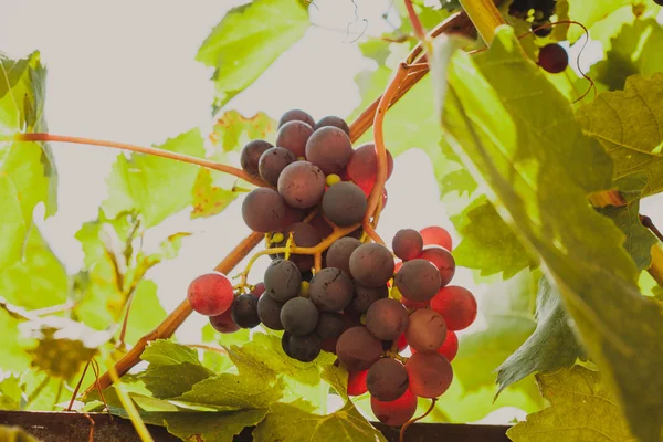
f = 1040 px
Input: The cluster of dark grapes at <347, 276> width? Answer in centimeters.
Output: 8.5 centimeters
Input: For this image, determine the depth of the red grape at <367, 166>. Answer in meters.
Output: 0.381 meters
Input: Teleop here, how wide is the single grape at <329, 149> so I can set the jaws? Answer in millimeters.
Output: 17 millimeters
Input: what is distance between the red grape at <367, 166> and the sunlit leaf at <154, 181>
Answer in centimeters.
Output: 14.7 centimeters
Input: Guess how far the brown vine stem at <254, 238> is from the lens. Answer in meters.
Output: 0.427 meters
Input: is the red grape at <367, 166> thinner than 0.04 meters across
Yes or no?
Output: yes
